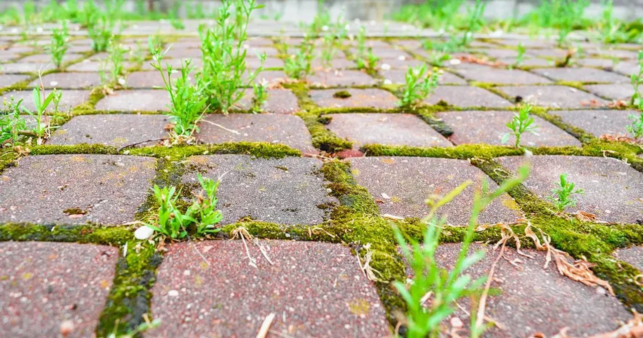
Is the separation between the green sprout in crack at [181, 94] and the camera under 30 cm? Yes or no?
No.

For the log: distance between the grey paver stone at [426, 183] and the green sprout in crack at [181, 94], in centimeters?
23.1

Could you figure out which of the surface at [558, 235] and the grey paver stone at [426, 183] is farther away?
grey paver stone at [426, 183]

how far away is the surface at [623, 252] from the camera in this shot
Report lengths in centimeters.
41.4

